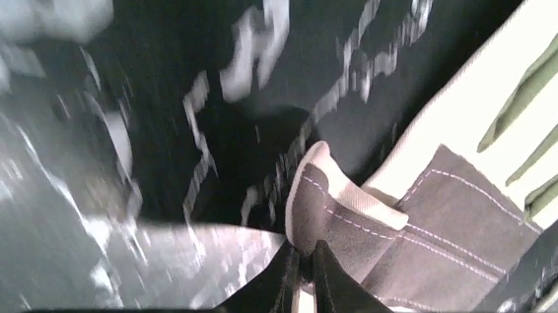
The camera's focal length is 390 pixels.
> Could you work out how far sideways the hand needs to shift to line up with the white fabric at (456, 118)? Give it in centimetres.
5.7 cm to the right
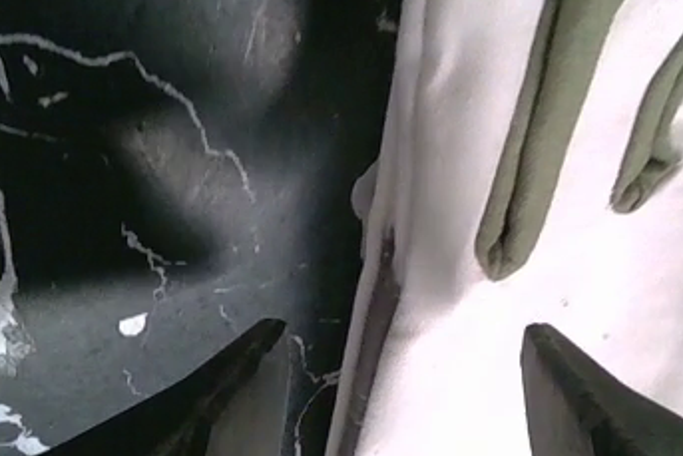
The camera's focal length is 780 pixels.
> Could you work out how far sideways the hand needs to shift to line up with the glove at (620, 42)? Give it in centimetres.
3.8 cm to the right
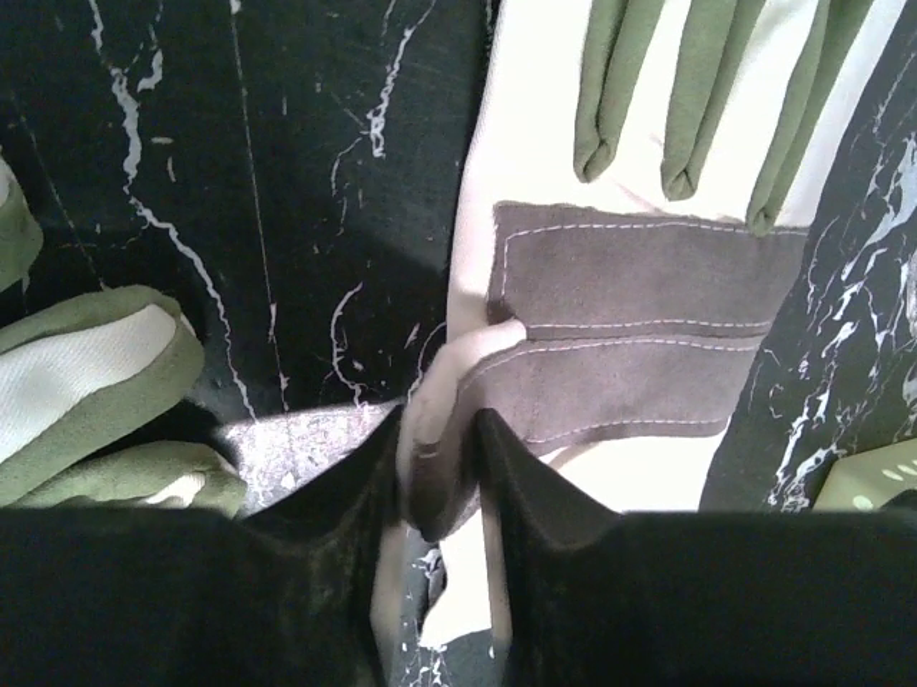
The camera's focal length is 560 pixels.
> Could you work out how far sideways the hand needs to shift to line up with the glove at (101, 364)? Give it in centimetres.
6.4 cm to the left
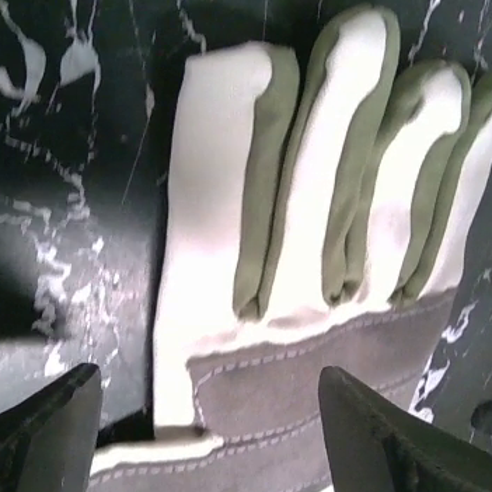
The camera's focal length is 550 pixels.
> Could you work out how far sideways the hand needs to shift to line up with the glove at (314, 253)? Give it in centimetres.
3.1 cm to the right
